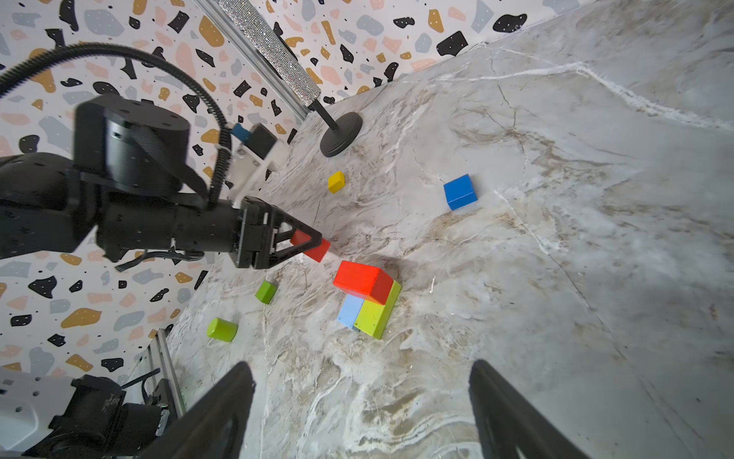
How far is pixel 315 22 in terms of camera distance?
59.0 cm

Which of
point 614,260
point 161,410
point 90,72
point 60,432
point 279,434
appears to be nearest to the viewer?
point 614,260

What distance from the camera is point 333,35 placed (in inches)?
23.50

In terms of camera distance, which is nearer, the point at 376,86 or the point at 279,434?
the point at 279,434

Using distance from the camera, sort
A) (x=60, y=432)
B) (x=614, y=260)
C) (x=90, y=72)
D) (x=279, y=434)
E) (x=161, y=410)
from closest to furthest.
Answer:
(x=614, y=260), (x=279, y=434), (x=60, y=432), (x=161, y=410), (x=90, y=72)

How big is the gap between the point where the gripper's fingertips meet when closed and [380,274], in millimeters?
172

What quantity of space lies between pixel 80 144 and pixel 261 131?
145 mm

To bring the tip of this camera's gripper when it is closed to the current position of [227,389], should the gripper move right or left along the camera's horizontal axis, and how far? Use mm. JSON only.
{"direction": "left", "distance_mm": 40}

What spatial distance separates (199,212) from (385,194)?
24.1cm

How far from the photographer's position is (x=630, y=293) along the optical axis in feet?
0.577

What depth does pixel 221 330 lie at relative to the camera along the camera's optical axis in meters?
0.435

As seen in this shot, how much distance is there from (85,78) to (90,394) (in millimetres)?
599

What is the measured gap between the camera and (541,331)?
0.641ft

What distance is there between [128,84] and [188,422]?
0.818m

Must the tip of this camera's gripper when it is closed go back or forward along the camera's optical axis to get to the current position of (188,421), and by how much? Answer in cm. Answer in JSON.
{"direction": "back", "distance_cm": 2.8}

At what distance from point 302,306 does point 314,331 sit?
51mm

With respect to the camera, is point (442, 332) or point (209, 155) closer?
point (442, 332)

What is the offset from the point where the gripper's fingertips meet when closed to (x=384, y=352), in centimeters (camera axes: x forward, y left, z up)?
(17.0, -2.4, -7.0)

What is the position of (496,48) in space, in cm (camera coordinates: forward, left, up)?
(40.7, -21.3, 26.5)

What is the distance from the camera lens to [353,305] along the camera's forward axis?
30.0 cm

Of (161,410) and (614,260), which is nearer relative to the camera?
(614,260)

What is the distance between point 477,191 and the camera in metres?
0.294

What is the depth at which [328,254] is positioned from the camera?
40.2 cm

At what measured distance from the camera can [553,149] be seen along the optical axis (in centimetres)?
26.3

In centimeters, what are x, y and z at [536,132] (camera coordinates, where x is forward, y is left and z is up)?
(28.6, -19.4, 9.9)

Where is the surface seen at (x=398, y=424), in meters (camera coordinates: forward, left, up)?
(0.223, -0.032, -0.159)

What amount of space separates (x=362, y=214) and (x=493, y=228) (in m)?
0.194
